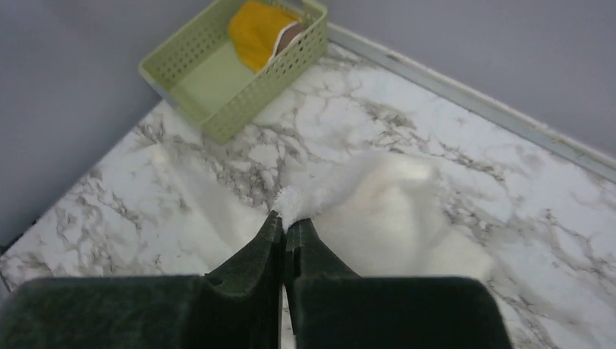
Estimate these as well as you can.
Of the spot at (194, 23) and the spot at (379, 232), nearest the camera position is the spot at (379, 232).
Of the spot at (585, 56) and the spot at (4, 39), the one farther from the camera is the spot at (4, 39).
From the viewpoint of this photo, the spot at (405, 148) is 0.500 m away.
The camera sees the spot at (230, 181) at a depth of 0.546 m.
